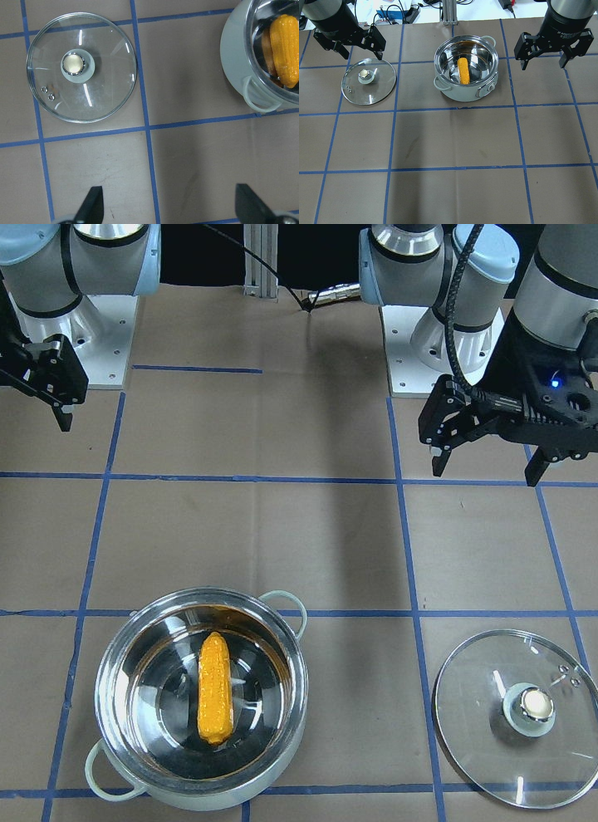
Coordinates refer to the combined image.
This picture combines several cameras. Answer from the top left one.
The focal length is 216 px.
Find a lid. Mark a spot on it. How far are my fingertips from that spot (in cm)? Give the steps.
Where the fingertips would meet: at (167, 190), depth ≈ 16.0 cm
Lid: at (103, 88), depth ≈ 47.9 cm
Forward = object depth - fingertip depth = 47.9 - 16.0 = 31.9 cm
Right of the fingertips ≈ -11.8 cm
Down from the fingertips ≈ -11.0 cm
Total distance = √(forward² + right² + down²) = √(31.9² + (-11.8)² + (-11.0)²) = 35.7 cm
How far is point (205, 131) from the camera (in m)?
0.49
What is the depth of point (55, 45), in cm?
47.1
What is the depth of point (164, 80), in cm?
48.0
